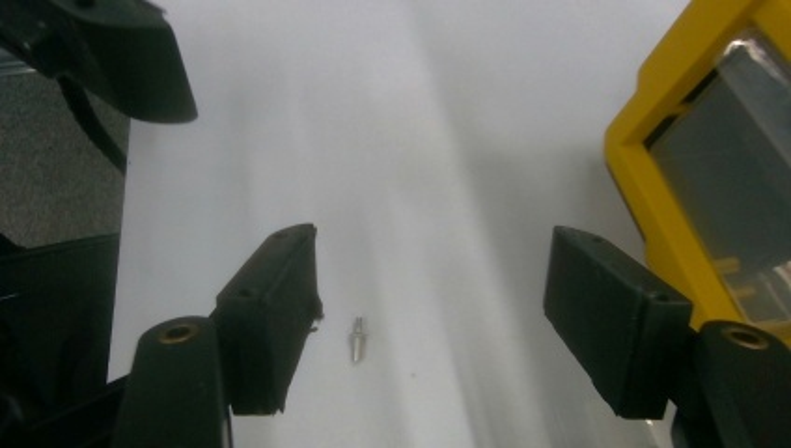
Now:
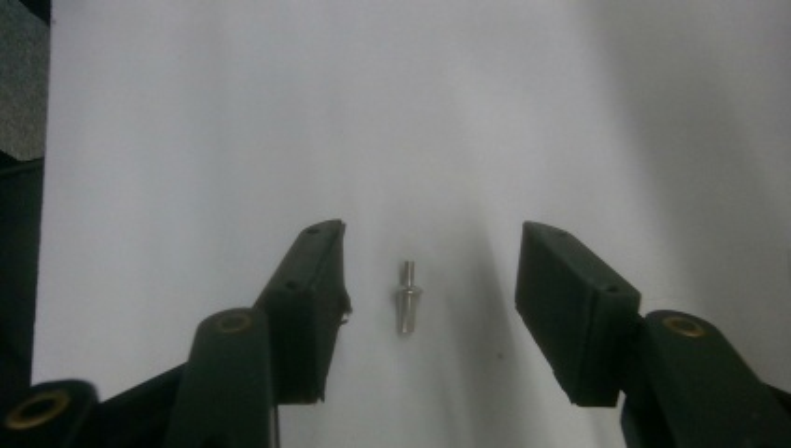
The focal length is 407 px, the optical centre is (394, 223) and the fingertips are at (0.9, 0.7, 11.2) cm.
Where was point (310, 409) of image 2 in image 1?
[268, 421]
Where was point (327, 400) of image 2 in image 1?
[286, 411]
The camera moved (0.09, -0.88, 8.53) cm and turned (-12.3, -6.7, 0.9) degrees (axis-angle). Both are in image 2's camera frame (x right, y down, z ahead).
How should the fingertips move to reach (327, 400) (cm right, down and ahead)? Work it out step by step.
Match in image 1: (286, 411)
Lens distortion: small
With the camera's turn undone = (286, 411) rotated by (12.3, 6.7, -0.9) degrees = (343, 311)
Disparity in y = 311 - 400 = -89 px
Pixels from centre = 311 - 223 = 88 px
Depth = (focal length · move down - pixels from centre · move ahead) / disparity = (407 · (-0.88) - 88 · 8.53) / (-89) = (-358.16 - 750.64) / (-89) = -1108.8 / (-89) = 12.5 cm
Right of the camera = (x - centre x) · depth / focal length = (327 - 394) · 12.5 / 407 = -2.1 cm
Down from the camera = (y - centre y) · depth / focal length = (400 - 223) · 12.5 / 407 = 5.4 cm
Offset = (right, down, depth) - fingertips = (-2.1, 5.4, 12.5) - (0.9, 0.7, 11.2) = (-3.0, 4.7, 1.3) cm
Is that point where the fingertips would close? no
